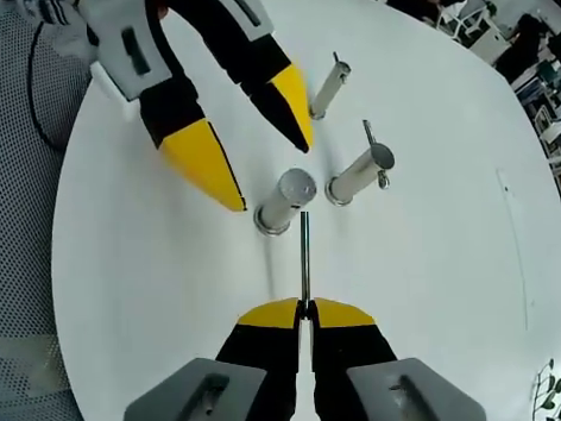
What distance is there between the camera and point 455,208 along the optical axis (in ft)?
0.79

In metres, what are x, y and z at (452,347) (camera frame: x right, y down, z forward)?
(0.174, 0.149, 0.187)

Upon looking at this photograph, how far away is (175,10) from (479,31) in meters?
3.89

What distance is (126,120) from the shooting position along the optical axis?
17.4 centimetres

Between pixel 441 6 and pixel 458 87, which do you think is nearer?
pixel 458 87

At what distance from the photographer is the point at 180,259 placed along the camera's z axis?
0.517 ft

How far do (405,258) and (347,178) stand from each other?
97 mm

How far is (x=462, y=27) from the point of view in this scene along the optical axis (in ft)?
6.41

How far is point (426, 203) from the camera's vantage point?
228 millimetres

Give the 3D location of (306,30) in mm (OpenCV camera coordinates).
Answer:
(32, -237, 269)

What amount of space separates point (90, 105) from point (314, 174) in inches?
8.52

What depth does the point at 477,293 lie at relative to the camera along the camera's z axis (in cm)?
21.5

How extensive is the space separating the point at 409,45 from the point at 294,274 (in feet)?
1.47

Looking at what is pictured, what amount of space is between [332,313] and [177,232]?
116mm

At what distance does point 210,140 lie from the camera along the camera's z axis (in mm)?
97

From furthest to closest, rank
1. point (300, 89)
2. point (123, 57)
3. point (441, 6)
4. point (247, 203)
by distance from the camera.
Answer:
point (441, 6)
point (247, 203)
point (300, 89)
point (123, 57)

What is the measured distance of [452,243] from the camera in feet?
0.73

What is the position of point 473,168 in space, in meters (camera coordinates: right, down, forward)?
(0.276, -0.054, 0.279)

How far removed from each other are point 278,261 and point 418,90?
313 millimetres

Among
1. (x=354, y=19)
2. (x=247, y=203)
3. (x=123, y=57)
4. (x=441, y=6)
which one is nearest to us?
(x=123, y=57)

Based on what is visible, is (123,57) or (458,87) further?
(458,87)

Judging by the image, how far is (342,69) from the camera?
16.6 centimetres

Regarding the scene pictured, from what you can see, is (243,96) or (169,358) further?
(243,96)
